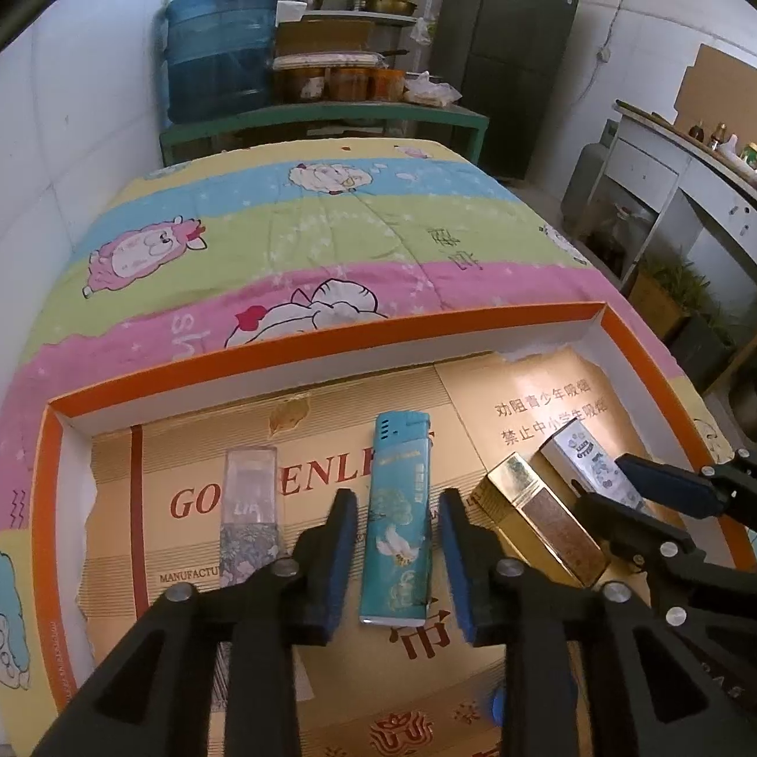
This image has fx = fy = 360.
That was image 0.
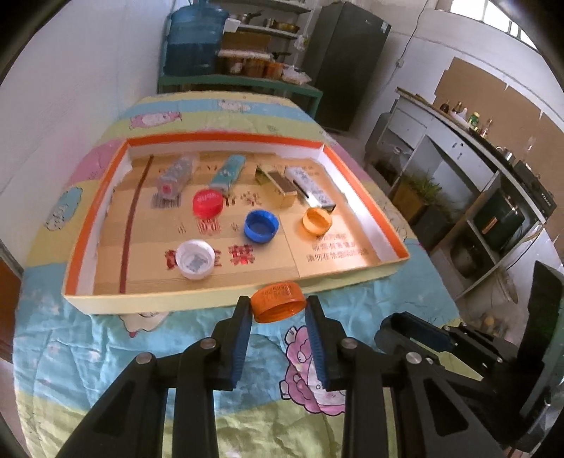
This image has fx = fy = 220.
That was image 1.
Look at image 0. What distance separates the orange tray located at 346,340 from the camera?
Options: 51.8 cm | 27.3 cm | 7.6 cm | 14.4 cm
14.4 cm
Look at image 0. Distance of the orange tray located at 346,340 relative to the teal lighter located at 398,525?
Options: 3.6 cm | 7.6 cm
7.6 cm
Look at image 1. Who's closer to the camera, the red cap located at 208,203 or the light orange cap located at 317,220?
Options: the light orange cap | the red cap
the red cap
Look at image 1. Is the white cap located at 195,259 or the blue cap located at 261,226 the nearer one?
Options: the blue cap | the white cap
the white cap
